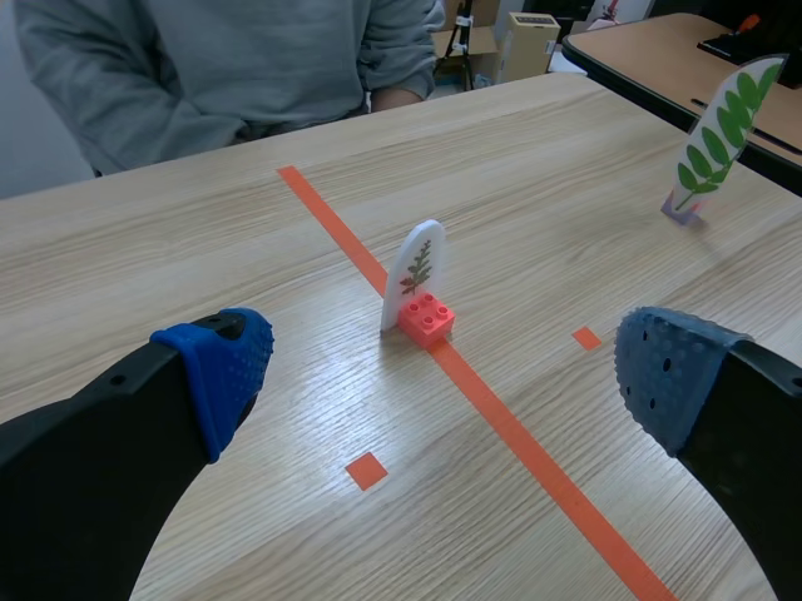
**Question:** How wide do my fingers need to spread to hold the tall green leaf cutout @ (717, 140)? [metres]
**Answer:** 0.048 m

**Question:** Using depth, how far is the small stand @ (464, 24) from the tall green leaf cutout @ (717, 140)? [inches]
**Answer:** 58.9 in

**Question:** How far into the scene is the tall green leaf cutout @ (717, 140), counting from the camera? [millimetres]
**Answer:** 477 mm

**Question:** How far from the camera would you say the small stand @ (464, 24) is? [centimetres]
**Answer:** 171.2 cm

